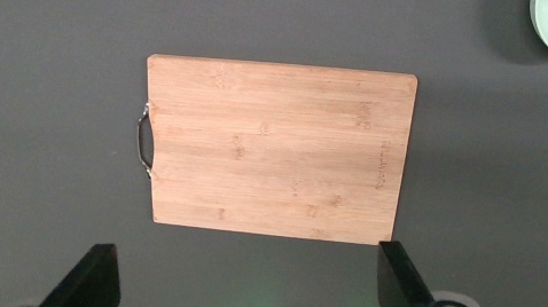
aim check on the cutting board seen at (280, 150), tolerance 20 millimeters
No.
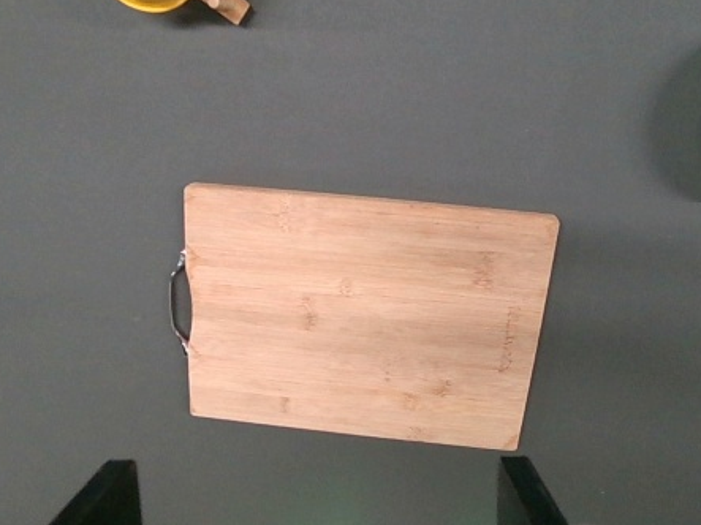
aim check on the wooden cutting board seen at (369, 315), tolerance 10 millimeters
No.
